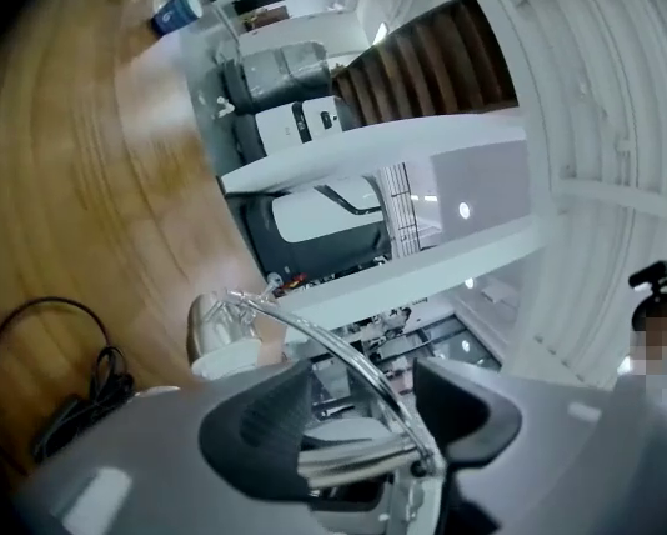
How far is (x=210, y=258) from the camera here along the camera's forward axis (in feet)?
1.037

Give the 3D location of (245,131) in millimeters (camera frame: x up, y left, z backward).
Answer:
(1144, 782, -1368)

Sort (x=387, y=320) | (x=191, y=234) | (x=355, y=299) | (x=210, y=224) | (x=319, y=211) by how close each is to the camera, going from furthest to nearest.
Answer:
1. (x=387, y=320)
2. (x=319, y=211)
3. (x=355, y=299)
4. (x=210, y=224)
5. (x=191, y=234)

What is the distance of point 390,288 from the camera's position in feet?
3.277

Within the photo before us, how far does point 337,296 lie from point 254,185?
0.866m

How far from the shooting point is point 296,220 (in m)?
1.283

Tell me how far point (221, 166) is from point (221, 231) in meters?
1.069

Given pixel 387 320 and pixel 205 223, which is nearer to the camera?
pixel 205 223

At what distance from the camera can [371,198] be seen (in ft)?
4.163

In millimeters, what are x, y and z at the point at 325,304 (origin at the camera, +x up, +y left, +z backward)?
(-200, 46, -1018)

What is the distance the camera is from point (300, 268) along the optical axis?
1376 millimetres

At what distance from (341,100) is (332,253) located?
136.6 cm

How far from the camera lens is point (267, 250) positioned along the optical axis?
132.4 centimetres

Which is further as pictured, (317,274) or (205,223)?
(317,274)

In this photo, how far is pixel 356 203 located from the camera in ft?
4.168

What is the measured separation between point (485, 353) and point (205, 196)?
6457mm

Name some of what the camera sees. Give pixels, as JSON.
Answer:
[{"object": "chrome rod", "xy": [355, 461]}]

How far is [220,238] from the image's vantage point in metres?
0.362
